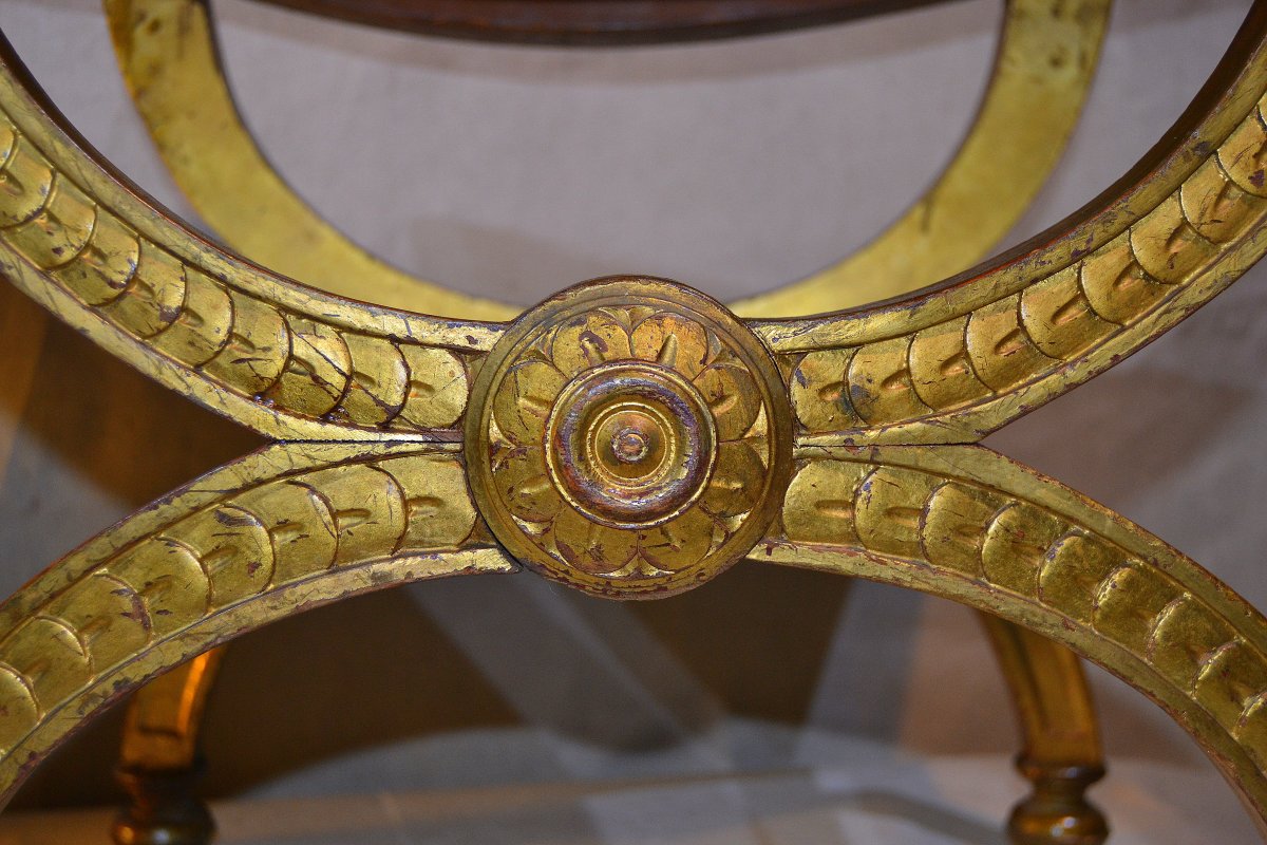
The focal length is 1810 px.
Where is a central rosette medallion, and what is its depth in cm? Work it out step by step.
Pixel: (628, 437)
Opposite edges: (467, 432), (788, 443)
Size in the image = √((788 − 467)² + (443 − 432)²) = 321 px
Physical size ≈ 9.0 cm
Depth = focal length × physical size ÷ size in the image = 1810 × 9.0 ÷ 321 = 50.7 cm
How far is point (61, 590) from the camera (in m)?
0.515
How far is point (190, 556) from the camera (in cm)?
51.7
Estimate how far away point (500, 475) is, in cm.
50.9
